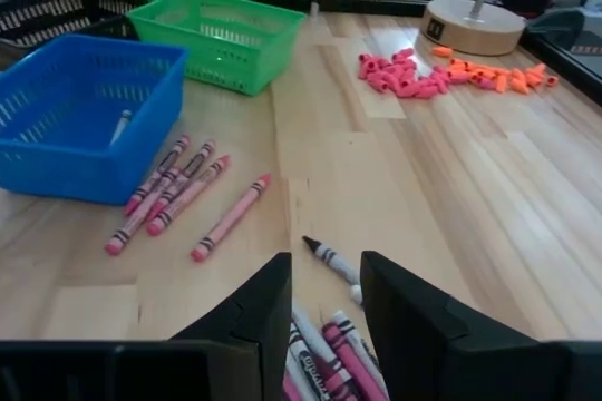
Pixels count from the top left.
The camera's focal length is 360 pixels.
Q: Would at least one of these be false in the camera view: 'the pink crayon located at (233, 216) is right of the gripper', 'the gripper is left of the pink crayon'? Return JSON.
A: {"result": "yes"}
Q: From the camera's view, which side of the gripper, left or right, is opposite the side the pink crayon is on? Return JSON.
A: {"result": "right"}
